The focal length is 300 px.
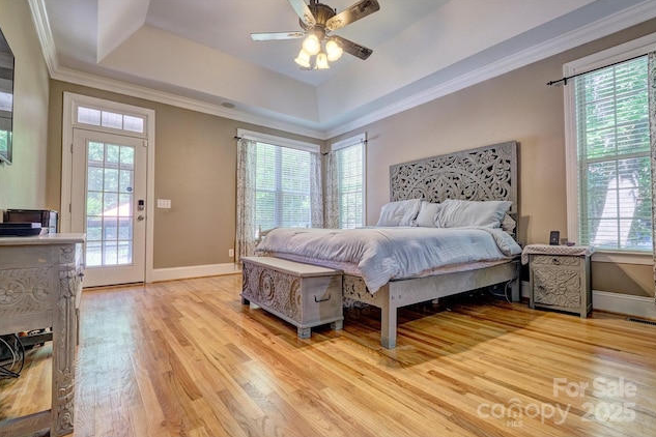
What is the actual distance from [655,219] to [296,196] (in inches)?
180

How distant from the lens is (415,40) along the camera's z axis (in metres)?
3.58

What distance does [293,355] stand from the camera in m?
1.80

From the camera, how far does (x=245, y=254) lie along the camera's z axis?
4781 millimetres

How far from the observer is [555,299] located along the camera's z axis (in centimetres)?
265

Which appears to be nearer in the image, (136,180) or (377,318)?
(377,318)

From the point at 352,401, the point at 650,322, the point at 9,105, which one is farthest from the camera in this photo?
the point at 650,322

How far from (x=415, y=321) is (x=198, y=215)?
3468 mm

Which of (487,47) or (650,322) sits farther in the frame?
(487,47)

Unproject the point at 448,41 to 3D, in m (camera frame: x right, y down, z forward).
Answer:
(1.35, -1.98, 3.33)

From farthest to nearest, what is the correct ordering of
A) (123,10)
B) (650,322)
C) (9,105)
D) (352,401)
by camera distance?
(123,10) → (650,322) → (9,105) → (352,401)

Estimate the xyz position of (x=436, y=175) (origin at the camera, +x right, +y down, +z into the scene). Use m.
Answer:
(1.45, -0.57, 3.95)

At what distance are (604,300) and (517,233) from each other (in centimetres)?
91

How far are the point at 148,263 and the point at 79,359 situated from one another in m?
2.47

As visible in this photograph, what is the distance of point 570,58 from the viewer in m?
2.90

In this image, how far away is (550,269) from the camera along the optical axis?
2.68 m

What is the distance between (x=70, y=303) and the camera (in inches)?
44.9

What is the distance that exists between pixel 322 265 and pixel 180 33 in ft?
11.4

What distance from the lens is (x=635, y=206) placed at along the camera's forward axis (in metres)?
2.54

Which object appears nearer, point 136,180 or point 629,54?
point 629,54

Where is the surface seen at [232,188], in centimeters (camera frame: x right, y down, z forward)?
(-154, -48, 481)

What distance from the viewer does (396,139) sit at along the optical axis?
457 centimetres

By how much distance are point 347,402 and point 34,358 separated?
6.17ft
